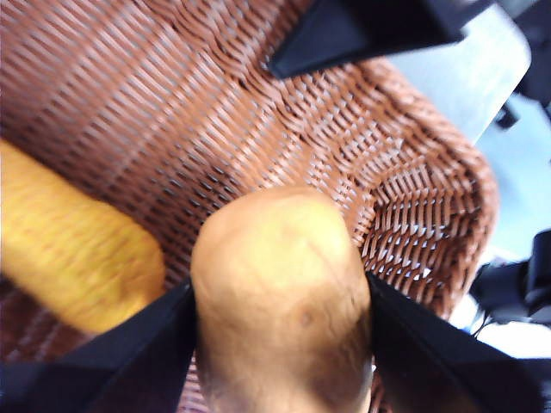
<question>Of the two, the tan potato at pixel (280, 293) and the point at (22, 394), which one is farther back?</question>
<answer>tan potato at pixel (280, 293)</answer>
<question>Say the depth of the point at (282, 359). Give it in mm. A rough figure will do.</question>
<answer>123</answer>
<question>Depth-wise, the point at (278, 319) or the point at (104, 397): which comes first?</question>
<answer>point at (104, 397)</answer>
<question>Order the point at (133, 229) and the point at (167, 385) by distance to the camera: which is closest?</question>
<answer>point at (167, 385)</answer>
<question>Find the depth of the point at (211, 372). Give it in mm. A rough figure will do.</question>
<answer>133</answer>
